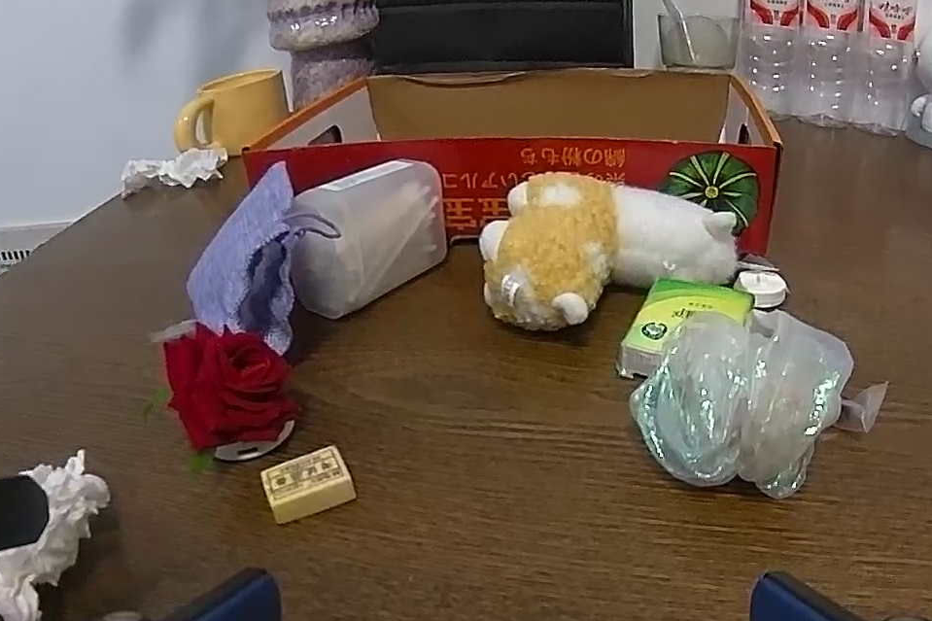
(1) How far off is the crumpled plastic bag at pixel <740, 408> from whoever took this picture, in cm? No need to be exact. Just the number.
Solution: 22
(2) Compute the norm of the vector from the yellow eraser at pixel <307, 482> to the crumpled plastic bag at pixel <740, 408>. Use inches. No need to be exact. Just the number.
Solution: 6
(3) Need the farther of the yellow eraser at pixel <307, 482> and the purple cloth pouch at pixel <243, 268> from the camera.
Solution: purple cloth pouch
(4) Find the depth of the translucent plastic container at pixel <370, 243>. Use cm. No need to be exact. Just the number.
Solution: 36
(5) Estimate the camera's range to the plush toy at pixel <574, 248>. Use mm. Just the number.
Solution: 321
